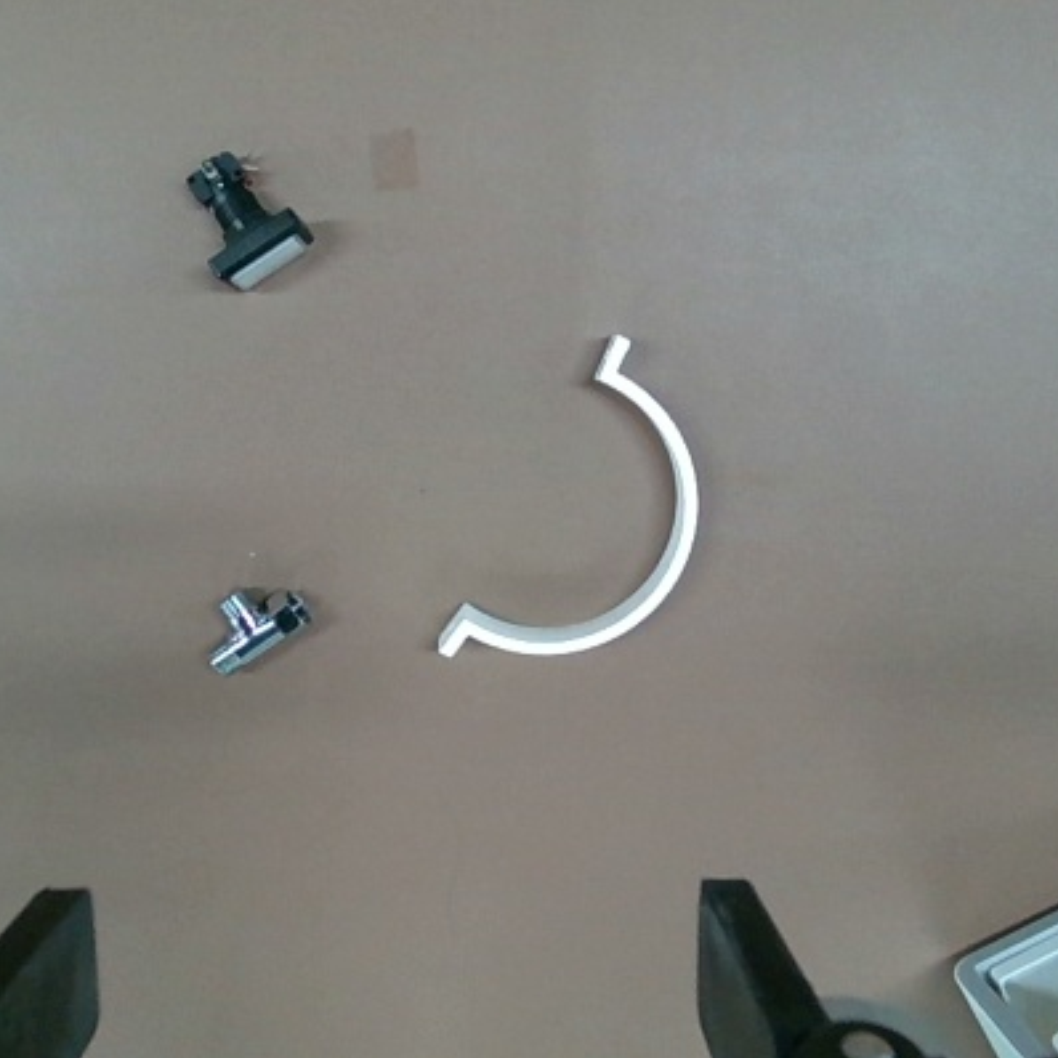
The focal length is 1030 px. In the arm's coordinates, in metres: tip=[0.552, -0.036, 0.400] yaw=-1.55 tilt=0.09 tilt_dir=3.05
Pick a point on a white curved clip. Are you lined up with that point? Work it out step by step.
White curved clip: at (471, 626)
Going straight down, the gripper lands at: (454, 500)
Offset right in the picture ≈ 0.008 m
Offset up in the picture ≈ -0.066 m
Picture right, in the arm's axes = (cos(yaw), sin(yaw)) = (cos(-1.55), sin(-1.55)) = (0.021, -1.000)
Picture up, in the arm's axes = (-sin(yaw), cos(yaw)) = (1.000, 0.021)
Move = offset right * picture right + offset up * picture up = 0.008 * (0.021, -1.000) + (-0.066) * (1.000, 0.021) = (-0.066, -0.009) m
Goal = tip + move = (0.552, -0.036) + (-0.066, -0.009) = (0.486, -0.045) m
Length of the move = sqrt((-0.066)^2 + (-0.009)^2) = 0.067 m
Lined up (within 0.02 m)? 0.067 >= 0.02, so no
